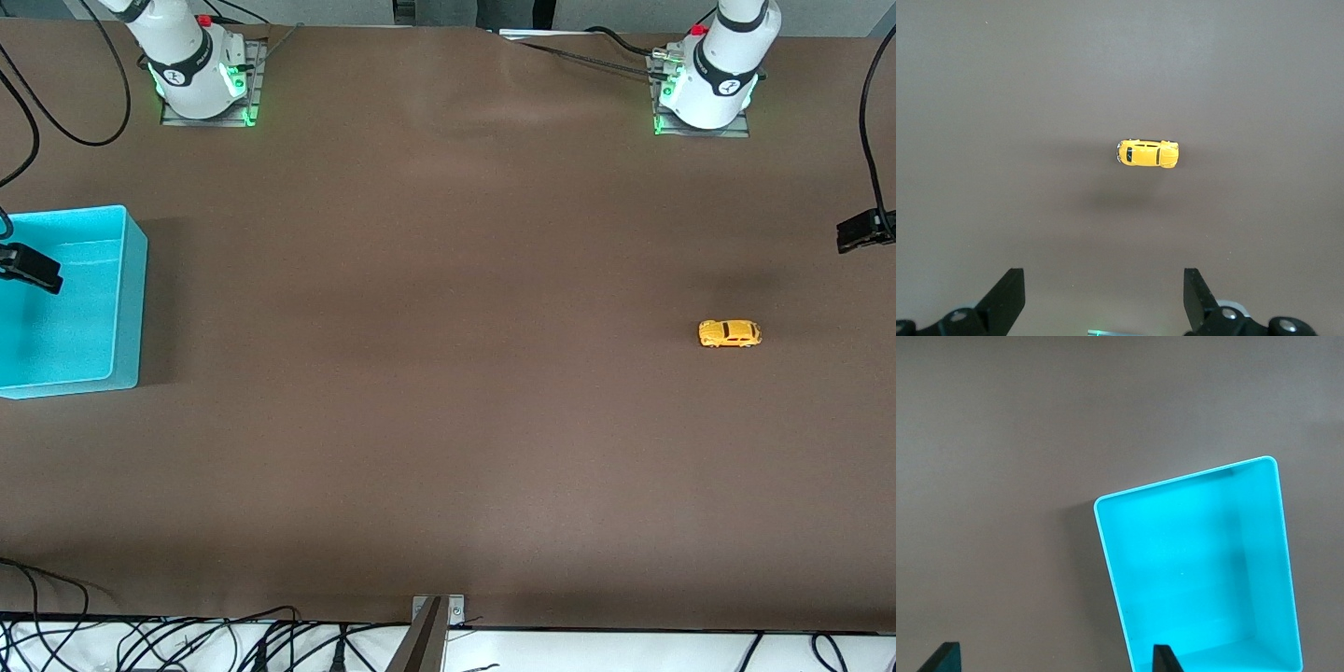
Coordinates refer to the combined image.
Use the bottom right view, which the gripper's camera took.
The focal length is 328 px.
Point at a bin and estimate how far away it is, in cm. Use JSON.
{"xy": [1198, 583], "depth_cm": 54.2}
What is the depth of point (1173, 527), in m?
0.524
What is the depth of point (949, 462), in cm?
49.7
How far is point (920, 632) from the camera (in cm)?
54.3
